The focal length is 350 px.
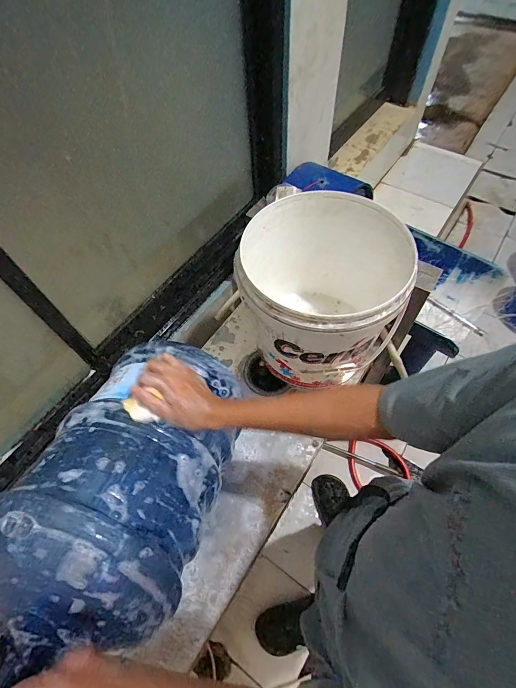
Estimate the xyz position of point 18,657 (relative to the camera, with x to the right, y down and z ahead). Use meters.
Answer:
(-0.236, 0.309, 0.345)

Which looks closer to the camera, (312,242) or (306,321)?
(306,321)

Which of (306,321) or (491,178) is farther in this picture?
(491,178)

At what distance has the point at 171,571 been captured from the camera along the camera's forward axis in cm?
40.0

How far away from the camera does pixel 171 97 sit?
74.7 centimetres

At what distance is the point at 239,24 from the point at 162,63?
0.169 meters

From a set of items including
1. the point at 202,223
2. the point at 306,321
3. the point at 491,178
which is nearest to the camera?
the point at 306,321

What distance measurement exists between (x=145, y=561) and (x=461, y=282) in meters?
1.014

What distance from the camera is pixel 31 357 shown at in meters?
0.634

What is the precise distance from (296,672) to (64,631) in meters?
1.016

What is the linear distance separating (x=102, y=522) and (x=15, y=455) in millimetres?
482

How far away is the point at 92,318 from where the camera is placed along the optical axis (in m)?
1.085

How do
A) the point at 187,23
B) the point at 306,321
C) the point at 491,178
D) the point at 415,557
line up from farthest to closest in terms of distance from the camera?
the point at 491,178 > the point at 187,23 > the point at 306,321 > the point at 415,557

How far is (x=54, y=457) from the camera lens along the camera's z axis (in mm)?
435

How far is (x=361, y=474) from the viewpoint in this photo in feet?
4.280

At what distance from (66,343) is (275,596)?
41.95 inches

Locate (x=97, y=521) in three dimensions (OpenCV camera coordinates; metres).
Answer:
(-0.167, 0.185, 0.363)

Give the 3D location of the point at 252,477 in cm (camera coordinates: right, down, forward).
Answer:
(-1.1, 27.0, 70.4)

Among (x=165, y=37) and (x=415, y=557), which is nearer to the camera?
(x=415, y=557)

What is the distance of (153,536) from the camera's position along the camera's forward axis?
0.398 m

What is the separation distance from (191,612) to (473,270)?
41.83 inches

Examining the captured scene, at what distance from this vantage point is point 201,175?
878 millimetres

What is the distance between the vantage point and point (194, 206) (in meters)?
0.955
